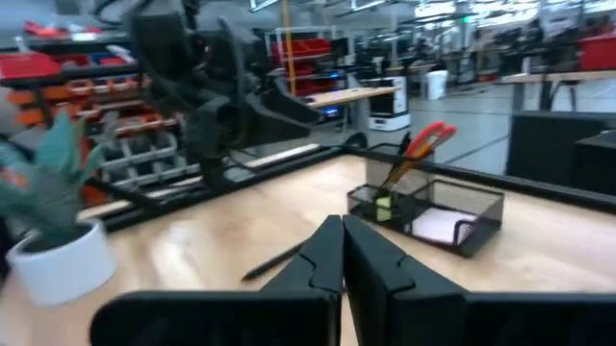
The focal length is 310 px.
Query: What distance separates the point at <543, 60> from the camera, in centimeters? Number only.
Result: 236.3
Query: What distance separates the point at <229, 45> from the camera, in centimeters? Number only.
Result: 33.3
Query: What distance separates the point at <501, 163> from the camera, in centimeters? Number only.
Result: 286.5
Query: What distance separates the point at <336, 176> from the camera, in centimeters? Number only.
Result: 70.8
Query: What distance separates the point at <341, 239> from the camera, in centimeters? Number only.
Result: 8.3
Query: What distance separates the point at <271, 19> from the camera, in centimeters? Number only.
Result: 497.7
